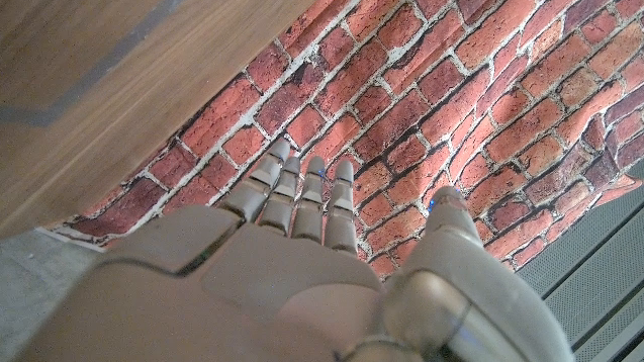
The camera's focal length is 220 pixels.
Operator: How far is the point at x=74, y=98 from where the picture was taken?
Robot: 0.225 m.
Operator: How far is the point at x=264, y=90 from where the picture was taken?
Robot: 0.516 m.
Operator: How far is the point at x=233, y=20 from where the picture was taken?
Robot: 0.316 m.
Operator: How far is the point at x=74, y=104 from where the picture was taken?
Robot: 0.230 m.
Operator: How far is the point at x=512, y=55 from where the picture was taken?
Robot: 0.524 m.
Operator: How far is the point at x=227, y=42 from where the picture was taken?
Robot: 0.351 m.
